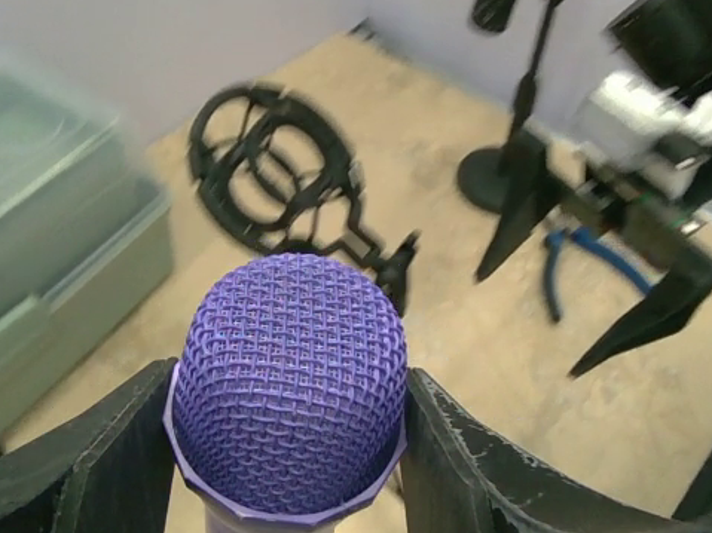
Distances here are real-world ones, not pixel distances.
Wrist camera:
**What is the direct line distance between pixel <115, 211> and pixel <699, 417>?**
approx. 0.574 m

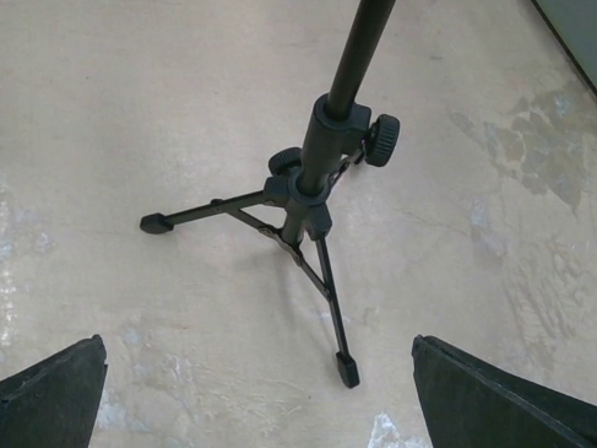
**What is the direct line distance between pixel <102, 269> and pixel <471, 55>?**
approx. 0.341 m

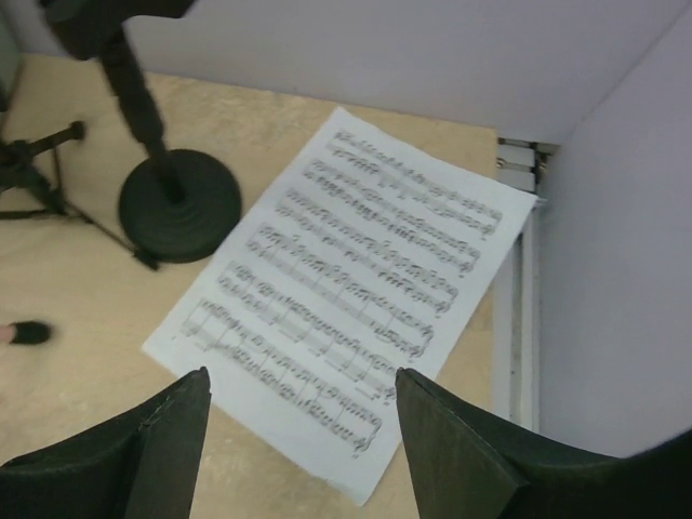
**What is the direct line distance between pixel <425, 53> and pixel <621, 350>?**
approx. 0.284 m

